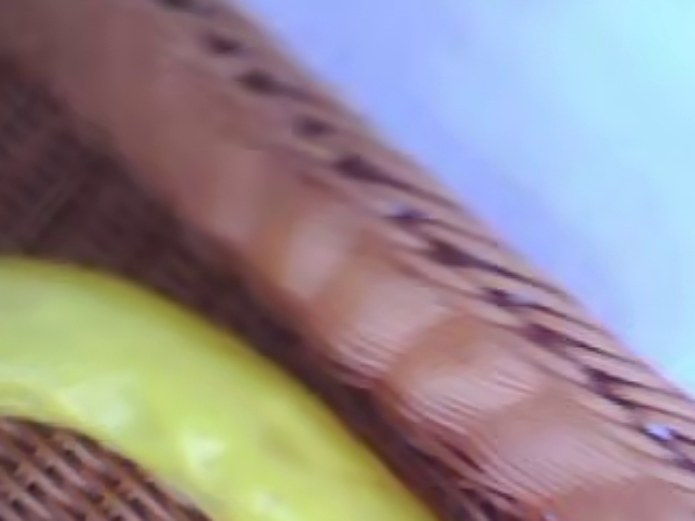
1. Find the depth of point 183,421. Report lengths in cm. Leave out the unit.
24.3
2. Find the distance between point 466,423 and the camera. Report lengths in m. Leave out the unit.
0.254
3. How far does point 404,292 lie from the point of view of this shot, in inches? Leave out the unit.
8.9
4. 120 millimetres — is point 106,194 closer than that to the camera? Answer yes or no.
no
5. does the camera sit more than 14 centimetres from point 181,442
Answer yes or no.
yes
